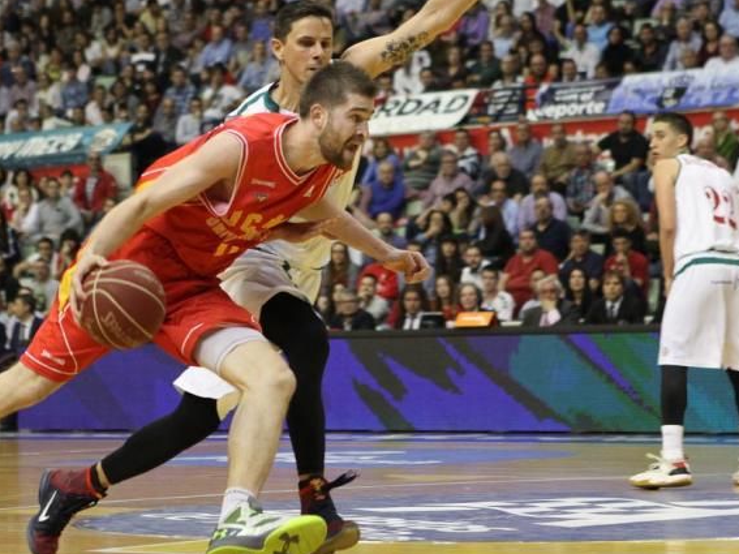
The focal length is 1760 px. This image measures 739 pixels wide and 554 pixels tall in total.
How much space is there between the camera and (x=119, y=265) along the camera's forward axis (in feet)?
18.4

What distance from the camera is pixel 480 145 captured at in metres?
20.5

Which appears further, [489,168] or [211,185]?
[489,168]

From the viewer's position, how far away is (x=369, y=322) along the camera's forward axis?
688 inches

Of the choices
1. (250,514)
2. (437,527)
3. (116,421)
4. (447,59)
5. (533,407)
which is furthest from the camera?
(447,59)

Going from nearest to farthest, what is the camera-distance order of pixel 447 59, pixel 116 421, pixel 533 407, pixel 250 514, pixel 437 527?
pixel 250 514, pixel 437 527, pixel 533 407, pixel 116 421, pixel 447 59

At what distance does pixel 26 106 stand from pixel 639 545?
2277 cm

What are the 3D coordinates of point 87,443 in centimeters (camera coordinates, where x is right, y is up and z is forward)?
(-259, -153, 1628)

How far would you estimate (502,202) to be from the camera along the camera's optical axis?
61.2ft

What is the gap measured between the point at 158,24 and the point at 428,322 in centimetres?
1264

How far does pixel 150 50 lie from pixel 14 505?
63.6 ft

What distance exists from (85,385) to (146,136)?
226 inches

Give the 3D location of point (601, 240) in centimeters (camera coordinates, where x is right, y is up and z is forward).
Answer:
(236, 37, 1784)

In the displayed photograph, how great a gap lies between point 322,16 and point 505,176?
40.7ft

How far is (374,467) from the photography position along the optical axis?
1164cm

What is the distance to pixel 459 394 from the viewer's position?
16.3m

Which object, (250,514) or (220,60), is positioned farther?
(220,60)

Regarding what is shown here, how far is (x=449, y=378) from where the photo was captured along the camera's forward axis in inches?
645

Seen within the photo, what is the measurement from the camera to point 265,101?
6722mm

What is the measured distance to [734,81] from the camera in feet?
62.1

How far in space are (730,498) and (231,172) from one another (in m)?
3.79

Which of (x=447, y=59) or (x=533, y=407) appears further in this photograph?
(x=447, y=59)

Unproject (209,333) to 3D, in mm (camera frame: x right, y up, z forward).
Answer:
(-520, -182, 5736)
